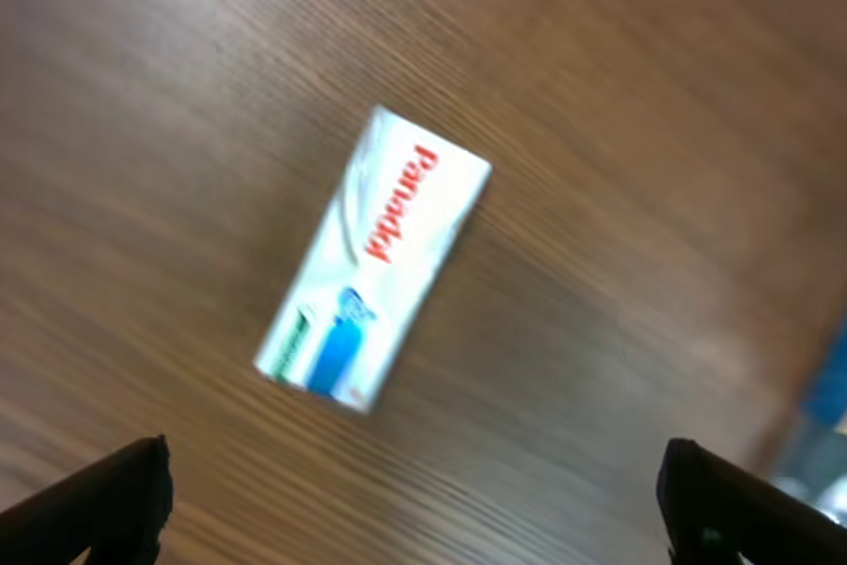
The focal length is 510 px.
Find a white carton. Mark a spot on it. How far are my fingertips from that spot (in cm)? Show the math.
Where the fingertips would meet: pixel (413, 464), depth: about 9.5 cm
White carton: pixel (414, 178), depth: about 19.7 cm
Ahead = object depth - fingertip depth = 19.7 - 9.5 = 10.2 cm
Right of the fingertips: about 0.0 cm
Down from the fingertips: about -7.4 cm
Total distance = sqrt(ahead^2 + right^2 + down^2) = sqrt(10.2^2 + 0.0^2 + (-7.4)^2) = 12.6 cm
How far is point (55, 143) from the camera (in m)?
0.21
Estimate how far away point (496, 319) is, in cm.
24.5
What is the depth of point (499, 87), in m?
0.22
